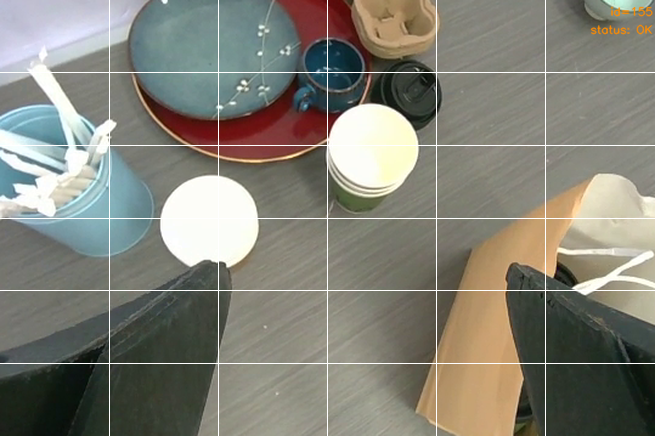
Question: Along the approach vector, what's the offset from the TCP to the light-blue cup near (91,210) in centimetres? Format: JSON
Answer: {"value_cm": 19.3}

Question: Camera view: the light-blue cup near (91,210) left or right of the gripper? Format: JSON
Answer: {"value": "left"}

